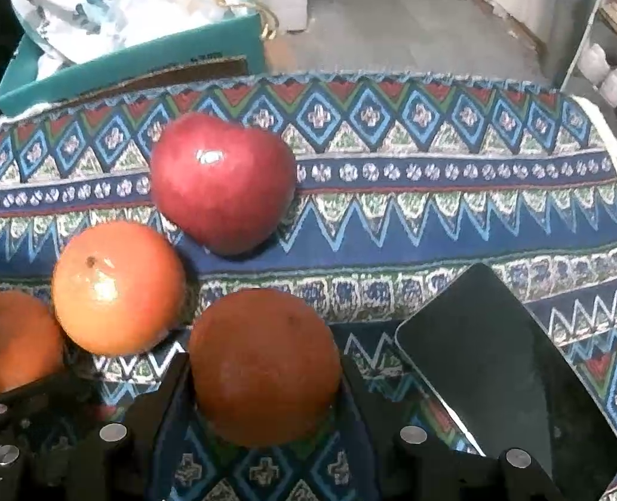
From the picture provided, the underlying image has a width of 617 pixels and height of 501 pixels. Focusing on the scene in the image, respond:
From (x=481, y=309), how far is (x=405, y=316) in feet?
0.14

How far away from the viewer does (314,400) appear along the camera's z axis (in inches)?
3.51

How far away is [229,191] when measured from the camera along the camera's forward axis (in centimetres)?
14.9

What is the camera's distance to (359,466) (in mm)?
78

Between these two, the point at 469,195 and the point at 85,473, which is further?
the point at 469,195

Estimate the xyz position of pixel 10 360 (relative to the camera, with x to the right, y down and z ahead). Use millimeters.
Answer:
(-123, 45, 111)

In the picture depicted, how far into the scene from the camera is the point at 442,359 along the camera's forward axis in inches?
6.47

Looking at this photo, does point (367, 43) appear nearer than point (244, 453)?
No

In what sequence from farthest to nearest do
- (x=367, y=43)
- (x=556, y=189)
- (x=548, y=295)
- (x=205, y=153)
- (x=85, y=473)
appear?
(x=367, y=43) > (x=556, y=189) > (x=548, y=295) > (x=205, y=153) > (x=85, y=473)

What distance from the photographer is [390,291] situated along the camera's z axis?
192 mm

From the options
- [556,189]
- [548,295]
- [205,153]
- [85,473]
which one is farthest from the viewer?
[556,189]

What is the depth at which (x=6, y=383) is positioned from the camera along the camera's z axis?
0.11 metres

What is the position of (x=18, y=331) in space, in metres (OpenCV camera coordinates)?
(-0.124, 0.034, 0.120)

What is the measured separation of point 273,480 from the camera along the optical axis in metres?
0.14

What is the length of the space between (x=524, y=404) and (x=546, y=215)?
126 millimetres

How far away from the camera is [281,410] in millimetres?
85

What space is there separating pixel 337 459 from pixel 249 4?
1.388 feet

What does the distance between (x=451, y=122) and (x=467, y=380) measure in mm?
168

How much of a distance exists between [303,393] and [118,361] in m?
0.13

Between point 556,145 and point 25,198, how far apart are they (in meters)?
0.40

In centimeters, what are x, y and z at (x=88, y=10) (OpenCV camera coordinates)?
(-26.6, -31.7, 33.5)

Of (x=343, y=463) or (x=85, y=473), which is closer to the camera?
(x=85, y=473)

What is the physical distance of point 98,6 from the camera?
1.138ft
